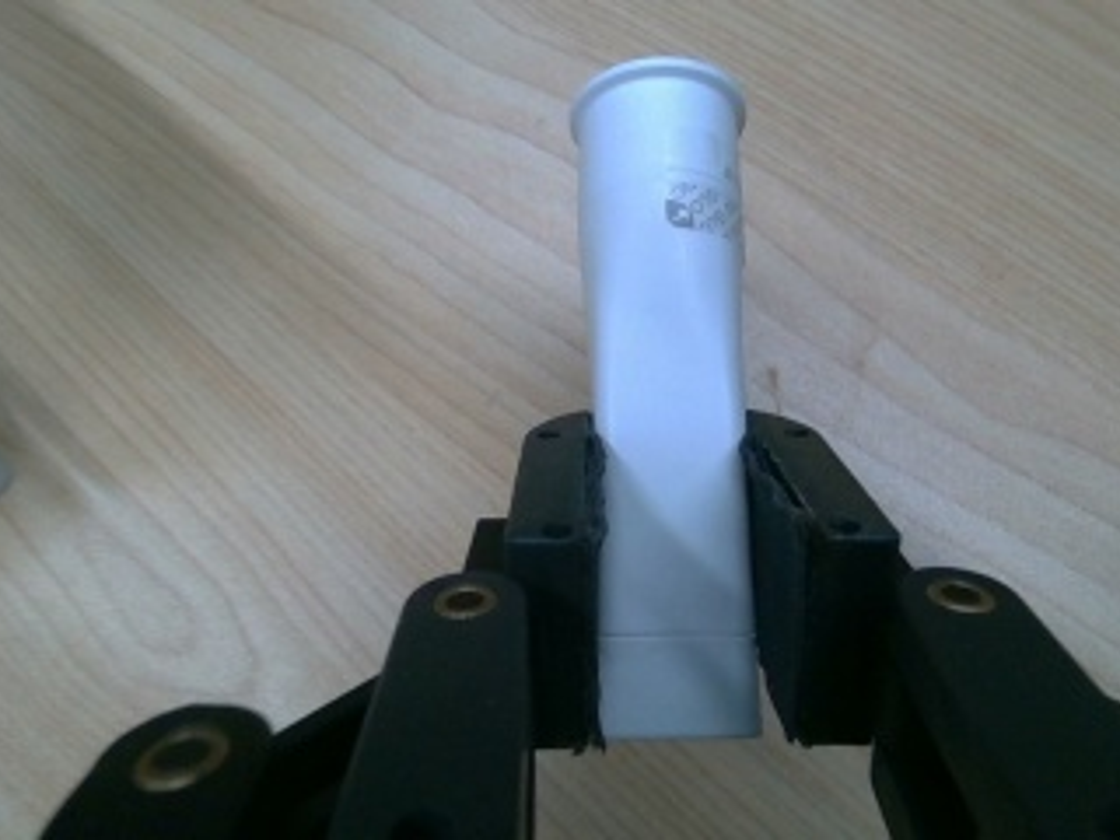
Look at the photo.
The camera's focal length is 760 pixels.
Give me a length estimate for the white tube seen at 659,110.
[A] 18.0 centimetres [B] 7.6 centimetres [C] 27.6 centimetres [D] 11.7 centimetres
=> [B] 7.6 centimetres
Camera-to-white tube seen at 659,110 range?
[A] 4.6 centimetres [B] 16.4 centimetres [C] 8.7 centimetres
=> [C] 8.7 centimetres
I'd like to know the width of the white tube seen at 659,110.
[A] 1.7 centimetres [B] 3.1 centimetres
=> [A] 1.7 centimetres
